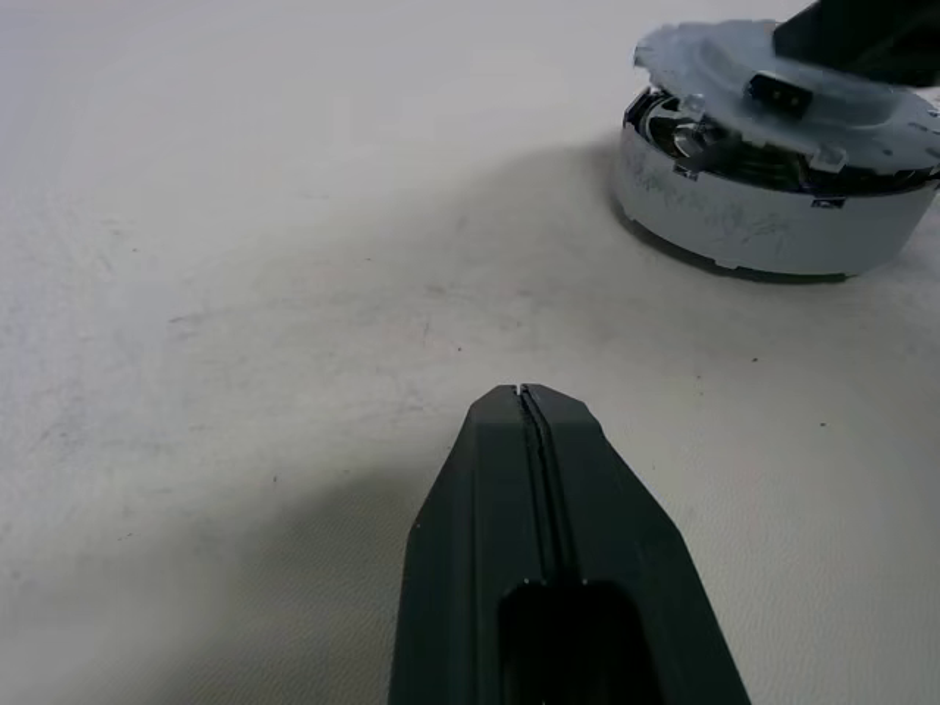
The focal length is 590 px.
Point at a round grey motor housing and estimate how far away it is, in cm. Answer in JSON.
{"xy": [824, 190], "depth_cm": 14.8}
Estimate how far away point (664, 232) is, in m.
0.171
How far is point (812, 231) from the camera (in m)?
0.152
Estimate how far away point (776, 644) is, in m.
0.094
